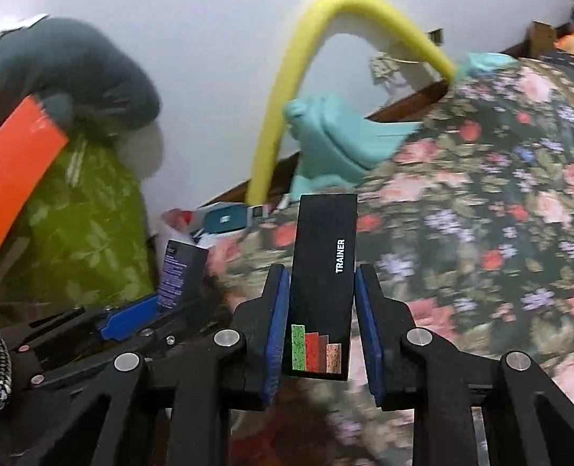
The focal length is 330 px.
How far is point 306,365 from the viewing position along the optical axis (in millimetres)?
114

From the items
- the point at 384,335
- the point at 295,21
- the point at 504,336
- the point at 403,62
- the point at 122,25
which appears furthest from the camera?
the point at 403,62

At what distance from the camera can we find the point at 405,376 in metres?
0.070

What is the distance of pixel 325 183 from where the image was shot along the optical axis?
838mm

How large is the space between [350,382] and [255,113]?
0.817 metres

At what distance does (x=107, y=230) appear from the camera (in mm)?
520

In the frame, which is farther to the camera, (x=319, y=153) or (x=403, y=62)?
(x=403, y=62)

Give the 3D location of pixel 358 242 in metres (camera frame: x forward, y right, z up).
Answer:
(0.305, 0.067, -0.009)

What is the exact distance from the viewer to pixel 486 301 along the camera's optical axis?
0.772 feet

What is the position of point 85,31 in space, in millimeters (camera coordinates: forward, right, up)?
(406, -358, 328)

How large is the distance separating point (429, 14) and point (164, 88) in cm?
86.7

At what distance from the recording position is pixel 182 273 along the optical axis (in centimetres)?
18.2

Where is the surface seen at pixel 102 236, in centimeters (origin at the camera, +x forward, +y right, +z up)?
(49.2, -31.1, -1.4)

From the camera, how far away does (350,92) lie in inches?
37.42

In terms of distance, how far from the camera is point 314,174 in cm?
85.0

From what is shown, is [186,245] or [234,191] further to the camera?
[234,191]

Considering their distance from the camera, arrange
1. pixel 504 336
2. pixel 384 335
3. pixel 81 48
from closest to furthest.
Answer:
pixel 384 335 → pixel 504 336 → pixel 81 48

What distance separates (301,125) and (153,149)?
0.423 m

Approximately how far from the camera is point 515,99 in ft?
1.043

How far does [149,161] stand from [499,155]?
852 mm

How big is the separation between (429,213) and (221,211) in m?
0.787

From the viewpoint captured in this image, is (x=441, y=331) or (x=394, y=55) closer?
(x=441, y=331)

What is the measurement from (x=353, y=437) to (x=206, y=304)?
0.142 metres
